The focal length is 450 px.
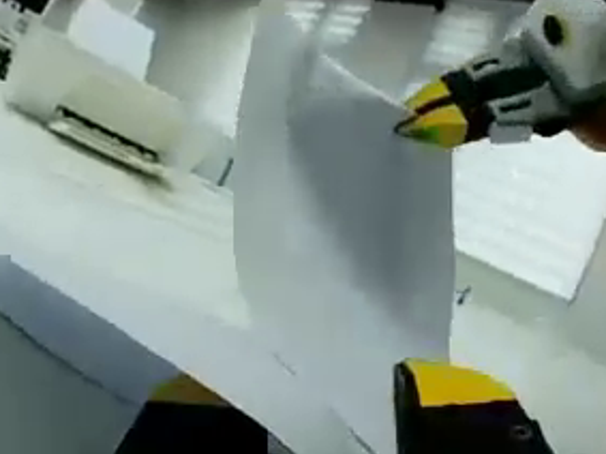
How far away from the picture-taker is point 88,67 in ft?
2.147

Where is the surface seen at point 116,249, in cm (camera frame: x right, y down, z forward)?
(-15.4, 2.3, 35.3)

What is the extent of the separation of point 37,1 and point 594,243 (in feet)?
21.104

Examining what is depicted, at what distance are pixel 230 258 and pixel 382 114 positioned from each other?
1.027 feet

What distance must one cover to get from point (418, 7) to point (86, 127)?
10.569ft

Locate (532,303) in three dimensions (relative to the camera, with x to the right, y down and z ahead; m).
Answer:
(1.223, 0.451, 2.209)

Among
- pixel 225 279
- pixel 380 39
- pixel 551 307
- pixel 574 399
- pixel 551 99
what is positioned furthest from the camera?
pixel 380 39

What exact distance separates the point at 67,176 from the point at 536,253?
2.381 meters

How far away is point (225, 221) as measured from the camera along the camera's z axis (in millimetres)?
787

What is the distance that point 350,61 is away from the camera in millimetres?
3507

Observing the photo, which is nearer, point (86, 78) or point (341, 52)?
point (86, 78)

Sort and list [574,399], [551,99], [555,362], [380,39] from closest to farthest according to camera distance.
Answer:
[551,99]
[574,399]
[555,362]
[380,39]

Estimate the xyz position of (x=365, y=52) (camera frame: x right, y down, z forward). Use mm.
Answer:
(501, -1399, 3430)

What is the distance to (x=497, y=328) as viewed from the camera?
1.154m

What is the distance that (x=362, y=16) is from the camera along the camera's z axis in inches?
141.01

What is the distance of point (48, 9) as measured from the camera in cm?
472.5

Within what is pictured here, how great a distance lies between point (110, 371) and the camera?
19.2cm

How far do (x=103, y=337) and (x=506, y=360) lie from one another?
0.715m

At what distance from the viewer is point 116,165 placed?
27.86 inches

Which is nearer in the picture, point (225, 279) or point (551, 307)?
point (225, 279)

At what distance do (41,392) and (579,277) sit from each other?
248.5cm

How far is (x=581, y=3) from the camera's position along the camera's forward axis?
0.777 feet

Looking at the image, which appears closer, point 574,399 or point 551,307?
point 574,399
